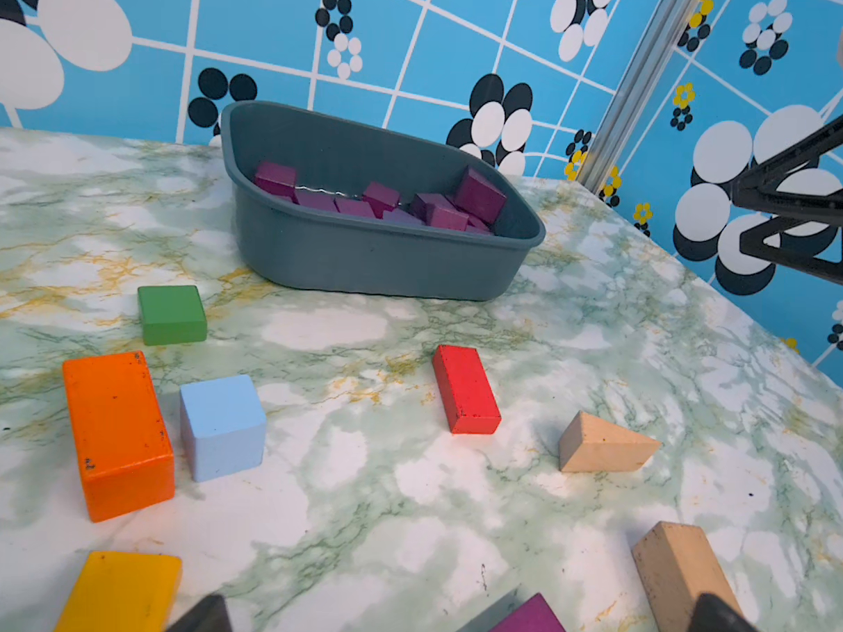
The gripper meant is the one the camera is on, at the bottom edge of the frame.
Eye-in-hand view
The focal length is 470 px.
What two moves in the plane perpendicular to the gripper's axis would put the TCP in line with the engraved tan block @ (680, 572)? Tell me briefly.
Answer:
Move 0.114 metres right and 0.108 metres down.
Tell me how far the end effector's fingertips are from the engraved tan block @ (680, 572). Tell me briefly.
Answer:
0.186 metres away.
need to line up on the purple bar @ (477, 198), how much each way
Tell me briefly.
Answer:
0.025 metres right and 0.011 metres up, roughly.
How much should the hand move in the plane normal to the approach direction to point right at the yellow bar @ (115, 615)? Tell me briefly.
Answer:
Move the gripper 0.111 metres left and 0.054 metres down.
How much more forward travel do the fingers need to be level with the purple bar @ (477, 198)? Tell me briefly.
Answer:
It's 0.392 metres.
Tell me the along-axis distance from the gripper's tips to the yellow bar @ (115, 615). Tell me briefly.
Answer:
0.039 metres or so.
